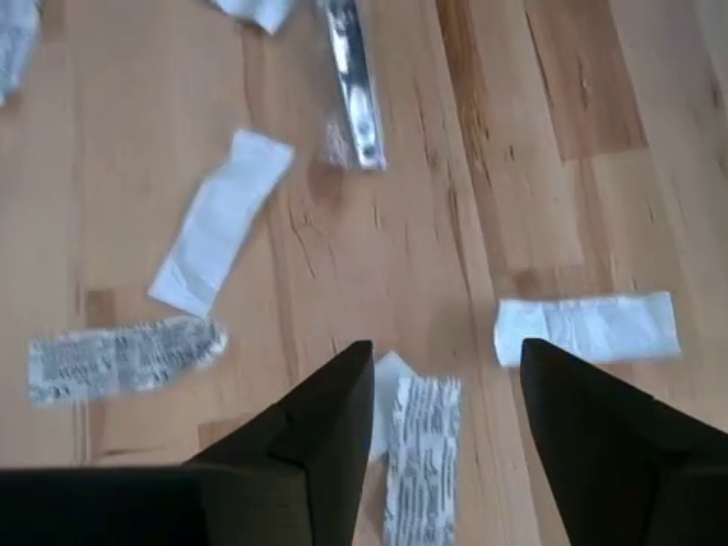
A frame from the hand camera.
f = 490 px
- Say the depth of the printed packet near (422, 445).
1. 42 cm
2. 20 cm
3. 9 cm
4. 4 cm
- 2. 20 cm
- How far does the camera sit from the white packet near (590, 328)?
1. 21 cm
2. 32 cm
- 1. 21 cm
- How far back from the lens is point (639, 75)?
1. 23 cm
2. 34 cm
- 1. 23 cm
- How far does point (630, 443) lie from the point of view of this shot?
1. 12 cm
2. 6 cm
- 2. 6 cm
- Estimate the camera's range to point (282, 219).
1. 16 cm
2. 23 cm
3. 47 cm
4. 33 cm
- 2. 23 cm
